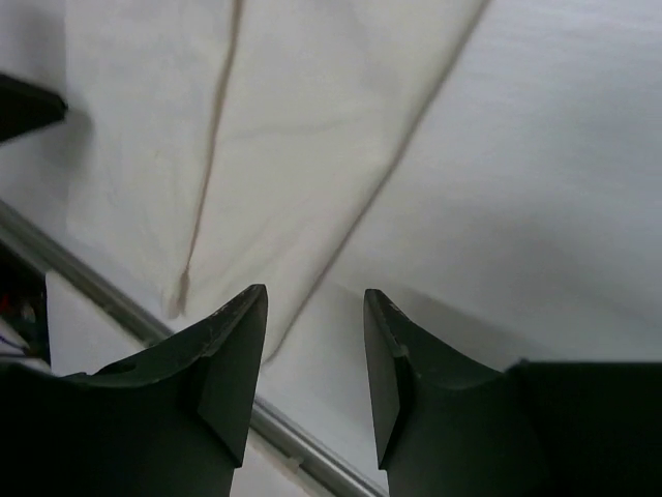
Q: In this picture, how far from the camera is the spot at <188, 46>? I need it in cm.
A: 21.5 cm.
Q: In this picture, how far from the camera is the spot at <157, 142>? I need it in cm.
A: 24.8 cm.
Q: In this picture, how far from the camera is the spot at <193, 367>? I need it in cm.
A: 7.9 cm.
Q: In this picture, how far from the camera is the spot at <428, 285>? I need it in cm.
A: 17.6 cm.
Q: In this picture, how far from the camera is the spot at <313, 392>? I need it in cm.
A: 23.1 cm.
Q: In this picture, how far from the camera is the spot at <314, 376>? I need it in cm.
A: 22.7 cm.
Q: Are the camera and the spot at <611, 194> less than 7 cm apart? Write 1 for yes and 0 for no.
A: 0
